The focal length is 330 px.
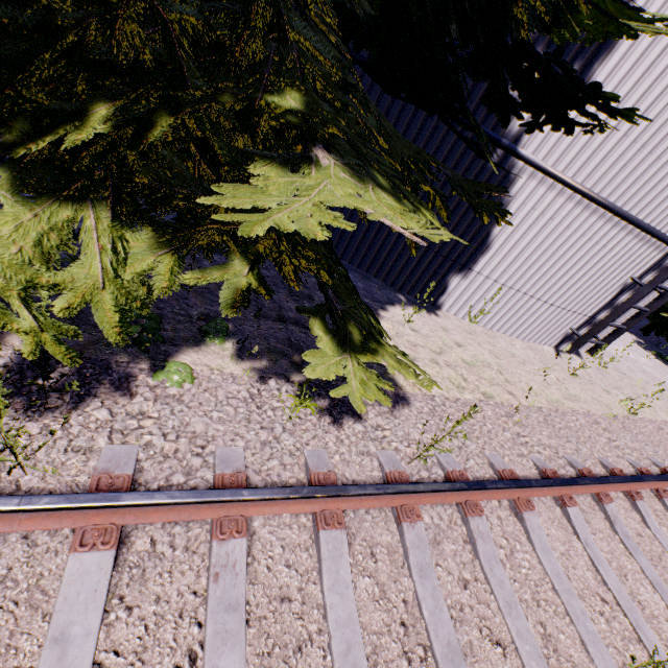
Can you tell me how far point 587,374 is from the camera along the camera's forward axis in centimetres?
747

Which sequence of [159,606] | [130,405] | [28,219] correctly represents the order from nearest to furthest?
[159,606] → [28,219] → [130,405]

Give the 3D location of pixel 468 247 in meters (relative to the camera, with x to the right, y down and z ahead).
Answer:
(2.34, -1.50, 5.84)

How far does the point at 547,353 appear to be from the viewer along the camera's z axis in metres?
7.37

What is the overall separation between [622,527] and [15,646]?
566cm

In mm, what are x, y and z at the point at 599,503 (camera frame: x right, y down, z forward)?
(3312, 2115, 4164)

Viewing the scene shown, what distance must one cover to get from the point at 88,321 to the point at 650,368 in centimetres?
1338

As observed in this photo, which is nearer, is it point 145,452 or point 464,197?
point 145,452

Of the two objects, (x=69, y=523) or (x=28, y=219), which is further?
(x=28, y=219)

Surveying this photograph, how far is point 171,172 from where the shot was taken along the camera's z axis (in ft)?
8.78

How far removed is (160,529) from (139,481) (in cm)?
36

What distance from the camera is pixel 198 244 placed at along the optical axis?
2697 millimetres

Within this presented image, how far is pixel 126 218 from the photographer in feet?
8.32

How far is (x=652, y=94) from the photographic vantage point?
4348mm

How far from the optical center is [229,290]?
8.70ft

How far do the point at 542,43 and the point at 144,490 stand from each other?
21.0ft

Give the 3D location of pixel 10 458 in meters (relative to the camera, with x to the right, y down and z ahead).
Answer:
(-1.86, 0.72, 1.92)

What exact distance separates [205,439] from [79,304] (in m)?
1.34

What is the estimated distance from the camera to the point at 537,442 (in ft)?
15.3

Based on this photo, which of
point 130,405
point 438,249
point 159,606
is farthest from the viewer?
point 438,249

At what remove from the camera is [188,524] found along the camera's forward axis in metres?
2.28

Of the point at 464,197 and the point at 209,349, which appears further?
the point at 464,197

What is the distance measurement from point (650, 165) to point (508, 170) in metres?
2.04
